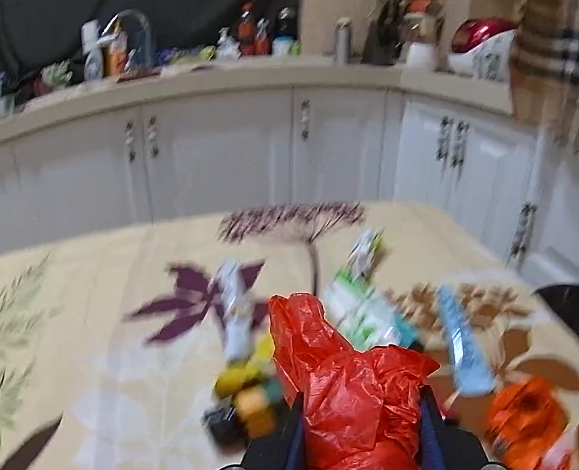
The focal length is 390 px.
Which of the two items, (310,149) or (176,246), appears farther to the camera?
(310,149)

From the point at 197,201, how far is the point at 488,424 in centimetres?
109.3

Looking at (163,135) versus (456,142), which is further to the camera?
(163,135)

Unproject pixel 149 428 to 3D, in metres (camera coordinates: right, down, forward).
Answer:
(-0.085, 0.105, 0.190)

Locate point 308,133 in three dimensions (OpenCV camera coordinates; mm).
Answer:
(50, -310, 1144)

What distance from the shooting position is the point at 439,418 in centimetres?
9.0

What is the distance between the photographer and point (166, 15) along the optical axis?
1397mm

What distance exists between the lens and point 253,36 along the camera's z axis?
59.54 inches

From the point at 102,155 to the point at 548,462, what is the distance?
118.2 cm

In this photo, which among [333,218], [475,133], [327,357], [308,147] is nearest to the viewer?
[327,357]

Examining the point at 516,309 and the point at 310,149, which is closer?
the point at 516,309

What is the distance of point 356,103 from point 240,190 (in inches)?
17.35

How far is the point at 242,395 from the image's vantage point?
18.5 cm

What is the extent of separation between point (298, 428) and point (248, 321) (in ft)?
0.550

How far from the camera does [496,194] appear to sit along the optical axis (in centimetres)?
76.1

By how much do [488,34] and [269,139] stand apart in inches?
29.31

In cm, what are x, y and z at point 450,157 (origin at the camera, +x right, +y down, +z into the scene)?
(40.1, -21.2, 91.4)

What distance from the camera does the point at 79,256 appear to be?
0.394 metres

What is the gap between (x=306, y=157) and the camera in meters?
1.176

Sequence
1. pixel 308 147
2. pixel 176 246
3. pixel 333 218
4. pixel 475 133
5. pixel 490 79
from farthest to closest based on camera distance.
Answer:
pixel 308 147
pixel 490 79
pixel 475 133
pixel 333 218
pixel 176 246

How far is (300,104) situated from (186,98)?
0.330m

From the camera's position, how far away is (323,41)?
1.519 meters

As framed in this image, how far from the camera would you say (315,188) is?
122.7cm
